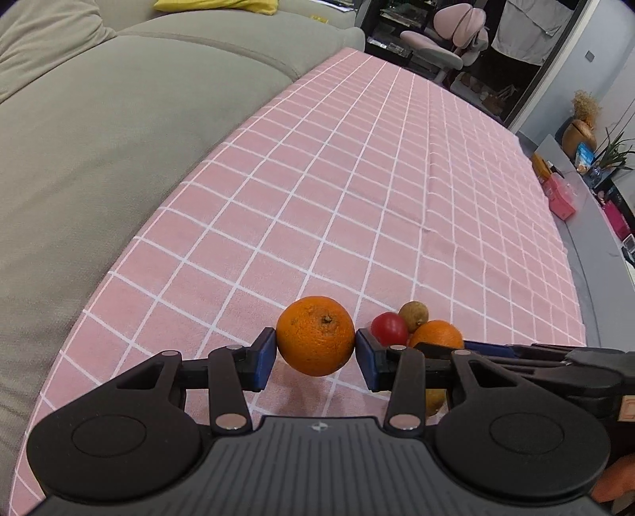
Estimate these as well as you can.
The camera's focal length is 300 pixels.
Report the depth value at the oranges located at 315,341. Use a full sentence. The estimated depth of the oranges located at 315,341 from the camera is 138 millimeters.
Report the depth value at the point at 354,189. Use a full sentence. The estimated depth of the point at 354,189 from the camera is 322 millimeters.
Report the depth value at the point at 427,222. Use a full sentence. The estimated depth of the point at 427,222 from the camera is 330 millimeters.
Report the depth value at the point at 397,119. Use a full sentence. The estimated depth of the point at 397,119 from the camera is 477 millimeters.
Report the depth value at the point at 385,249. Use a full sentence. The estimated depth of the point at 385,249 from the camera is 285 millimeters.
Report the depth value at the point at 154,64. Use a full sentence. The estimated depth of the point at 154,64 from the camera is 385 millimeters.
